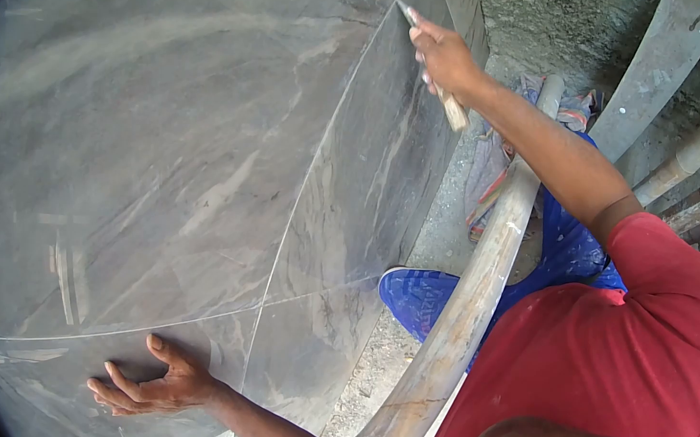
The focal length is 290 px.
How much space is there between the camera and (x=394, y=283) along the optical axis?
73.4cm

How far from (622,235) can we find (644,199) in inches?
16.15

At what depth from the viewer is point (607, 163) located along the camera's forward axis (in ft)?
0.80

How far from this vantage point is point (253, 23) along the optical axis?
8.04 inches

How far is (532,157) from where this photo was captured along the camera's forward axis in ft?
0.97

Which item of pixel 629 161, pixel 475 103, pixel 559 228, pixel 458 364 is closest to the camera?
pixel 458 364

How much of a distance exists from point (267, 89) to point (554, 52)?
78.8 cm

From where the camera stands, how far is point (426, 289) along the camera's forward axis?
2.251ft

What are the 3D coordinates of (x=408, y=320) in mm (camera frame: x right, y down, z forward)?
(141, 257, 697)

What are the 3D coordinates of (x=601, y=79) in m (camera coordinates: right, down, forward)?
(0.715, -0.408, 0.542)

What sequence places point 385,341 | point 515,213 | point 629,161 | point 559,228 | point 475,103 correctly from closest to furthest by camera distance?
point 475,103, point 515,213, point 559,228, point 629,161, point 385,341

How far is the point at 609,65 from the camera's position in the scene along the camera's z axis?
0.46 meters

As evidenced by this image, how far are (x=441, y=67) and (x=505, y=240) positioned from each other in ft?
0.80

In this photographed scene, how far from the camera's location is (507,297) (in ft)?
1.72

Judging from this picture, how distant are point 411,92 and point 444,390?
46.7 cm

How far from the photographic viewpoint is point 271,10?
0.685 ft

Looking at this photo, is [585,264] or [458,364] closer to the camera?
[458,364]

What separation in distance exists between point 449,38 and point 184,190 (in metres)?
0.34

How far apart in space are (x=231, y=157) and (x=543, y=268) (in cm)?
58.1

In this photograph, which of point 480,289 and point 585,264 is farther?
point 585,264

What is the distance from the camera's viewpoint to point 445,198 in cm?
88.2

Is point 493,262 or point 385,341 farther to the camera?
point 385,341

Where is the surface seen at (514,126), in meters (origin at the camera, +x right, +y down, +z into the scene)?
(0.189, -0.108, 0.291)
